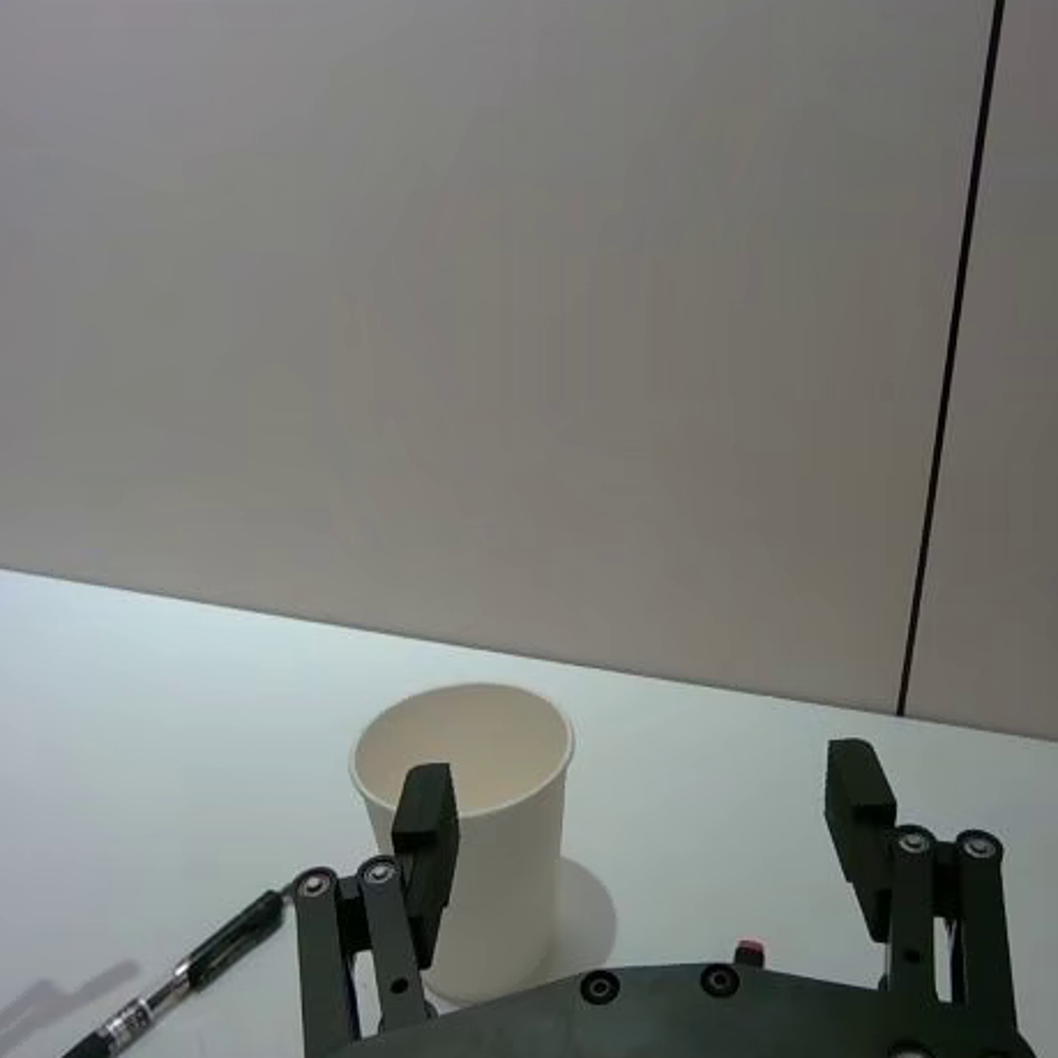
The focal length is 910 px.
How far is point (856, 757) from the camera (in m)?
0.16
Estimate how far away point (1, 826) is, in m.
0.48
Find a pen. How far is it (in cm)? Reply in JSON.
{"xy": [199, 983], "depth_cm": 39.4}
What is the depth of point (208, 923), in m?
0.42
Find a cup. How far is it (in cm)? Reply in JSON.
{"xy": [499, 814], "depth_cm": 32.7}
